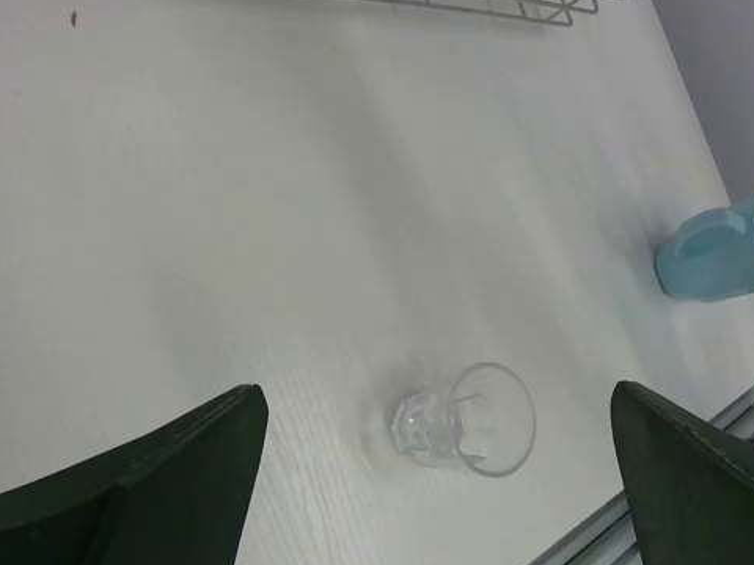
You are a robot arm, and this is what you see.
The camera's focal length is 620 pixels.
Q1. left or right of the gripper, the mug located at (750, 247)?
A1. right

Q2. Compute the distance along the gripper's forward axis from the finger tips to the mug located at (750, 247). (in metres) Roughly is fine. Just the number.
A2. 0.29

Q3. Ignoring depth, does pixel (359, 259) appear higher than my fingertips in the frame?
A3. yes

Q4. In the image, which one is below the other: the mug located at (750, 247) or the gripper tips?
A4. the gripper tips

